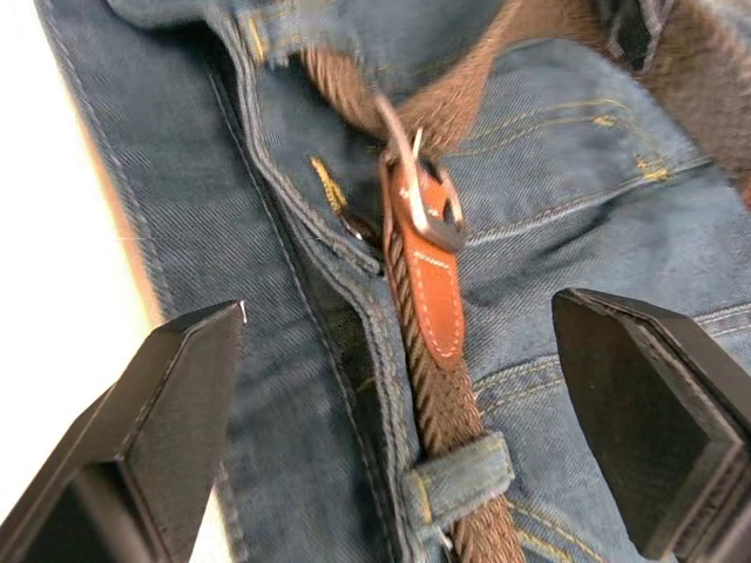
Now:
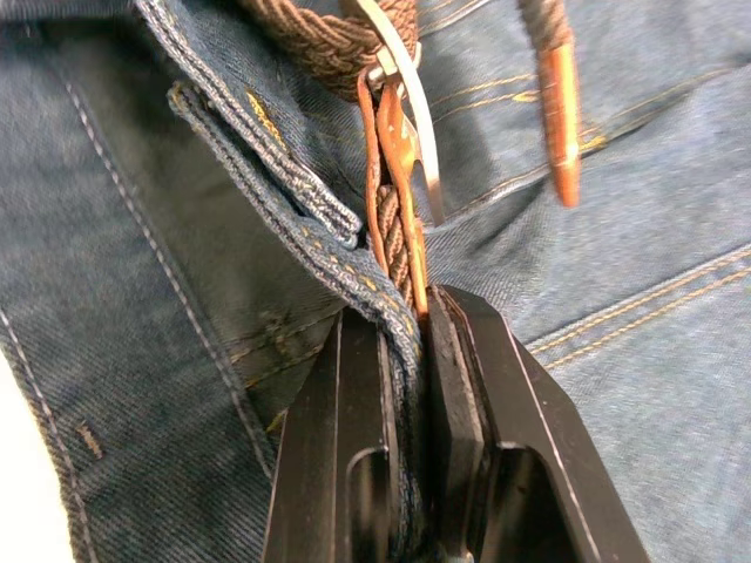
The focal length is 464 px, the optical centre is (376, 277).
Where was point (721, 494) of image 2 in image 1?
hidden
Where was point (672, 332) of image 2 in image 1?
hidden
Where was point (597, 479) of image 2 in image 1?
on the gripper
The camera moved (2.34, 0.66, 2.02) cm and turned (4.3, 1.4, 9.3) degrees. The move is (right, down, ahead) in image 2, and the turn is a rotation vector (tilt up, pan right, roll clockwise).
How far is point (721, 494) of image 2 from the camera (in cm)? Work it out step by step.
In image 1: hidden, so can't triangulate
Depth ≈ 14.6 cm
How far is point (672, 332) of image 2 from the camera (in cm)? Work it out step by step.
In image 1: hidden, so can't triangulate
Depth ≈ 15.8 cm
